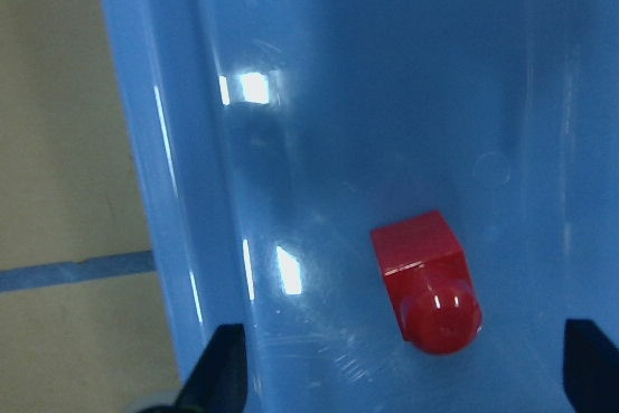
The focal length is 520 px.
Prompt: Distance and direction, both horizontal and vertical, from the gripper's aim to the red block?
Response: Shift 0.3 inches to the right and 0.6 inches up.

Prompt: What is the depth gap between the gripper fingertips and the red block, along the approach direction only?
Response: The red block: 1.3 inches.

